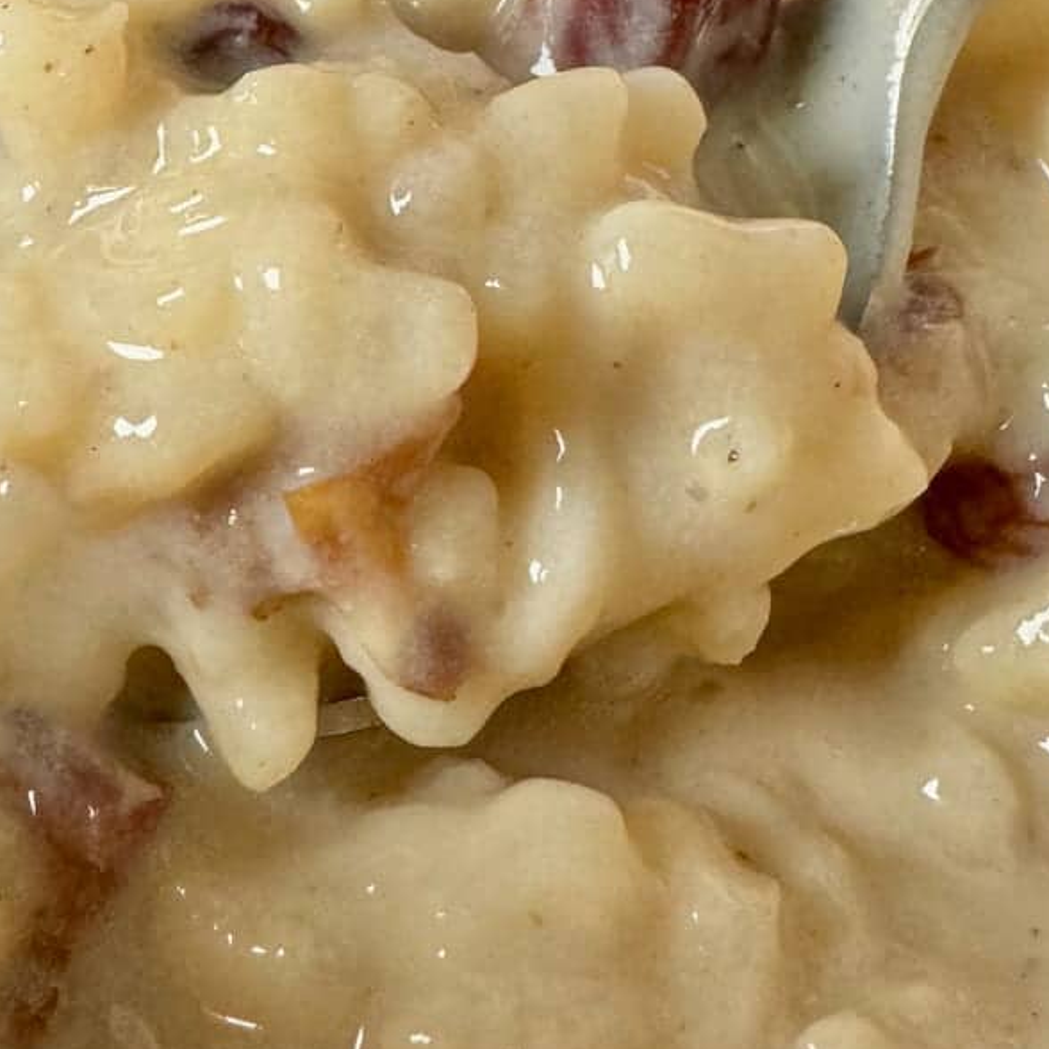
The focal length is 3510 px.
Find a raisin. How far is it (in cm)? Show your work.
Position in the image: (72, 850)
Edges: (29, 1048), (75, 734)
Apparent size = sqrt((75 - 29)^2 + (1048 - 734)^2) = 317 px
True size ≈ 1.8 cm
Distance from the camera = focal length * true size / apparent size = 3510 * 1.8 / 317 = 19.9 cm
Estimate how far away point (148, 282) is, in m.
0.20
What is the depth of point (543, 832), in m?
0.19
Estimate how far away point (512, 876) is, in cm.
19.3
